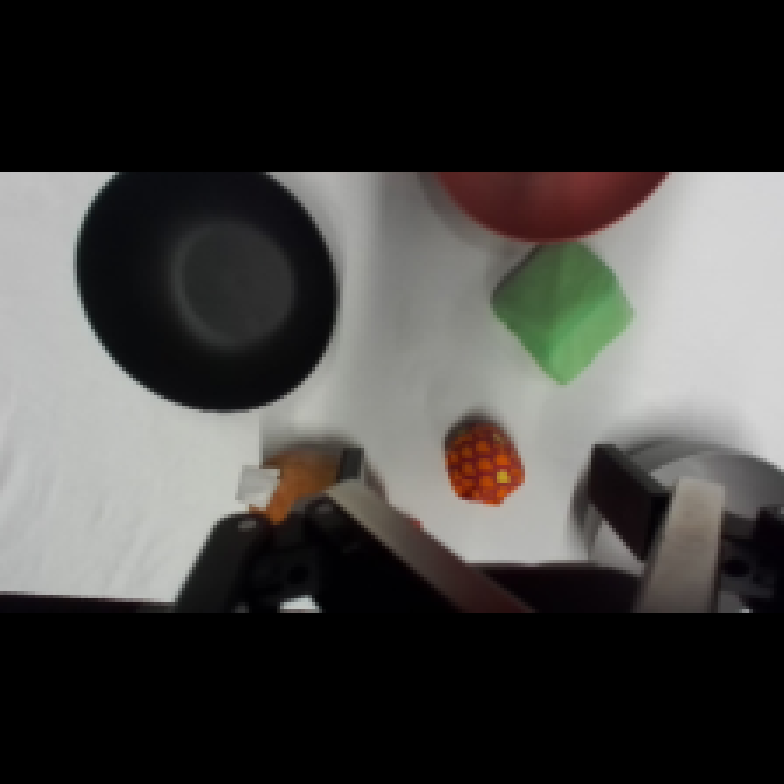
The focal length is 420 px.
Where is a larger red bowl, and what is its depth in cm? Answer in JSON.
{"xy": [551, 197], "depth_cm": 32.6}
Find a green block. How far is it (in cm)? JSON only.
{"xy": [561, 309], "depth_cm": 31.8}
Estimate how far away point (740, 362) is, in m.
0.376
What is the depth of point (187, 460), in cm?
40.0
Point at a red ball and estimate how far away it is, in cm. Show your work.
Position in the image: (484, 463)
Endpoints: (484, 418), (484, 502)
Apparent size = 502 − 418 = 84 px
Real size ≈ 7.2 cm
Depth = focal length × real size / apparent size = 420 × 7.2 / 84 = 36.0 cm
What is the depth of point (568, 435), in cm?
39.6
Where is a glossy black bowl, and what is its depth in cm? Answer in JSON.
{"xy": [208, 288], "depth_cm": 34.9}
